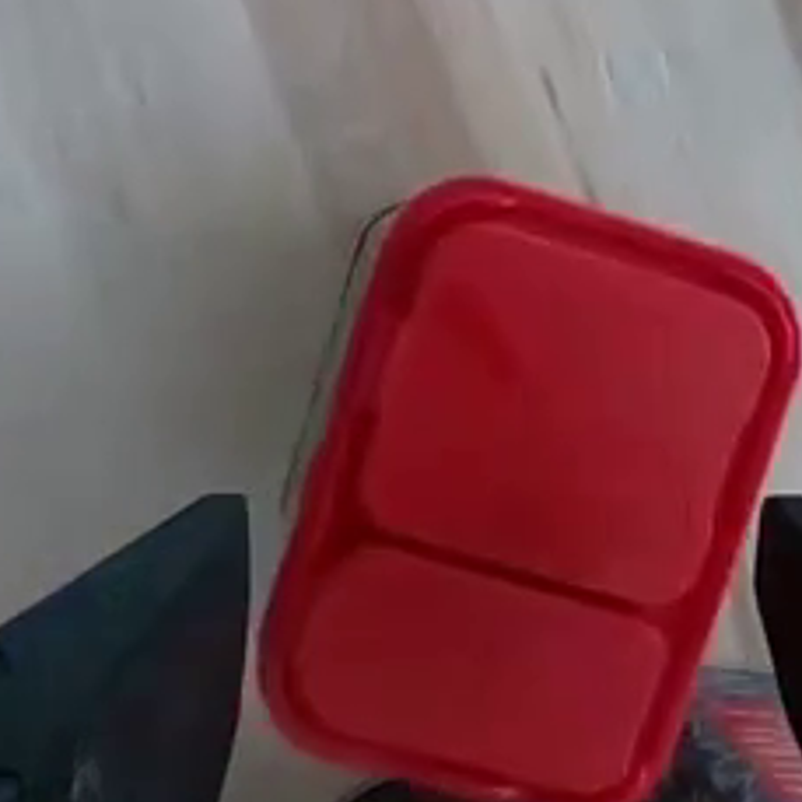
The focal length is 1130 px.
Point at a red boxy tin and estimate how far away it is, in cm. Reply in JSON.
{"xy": [572, 355], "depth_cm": 11.8}
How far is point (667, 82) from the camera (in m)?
0.20
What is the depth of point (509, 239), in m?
0.12
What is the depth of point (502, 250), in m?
0.12
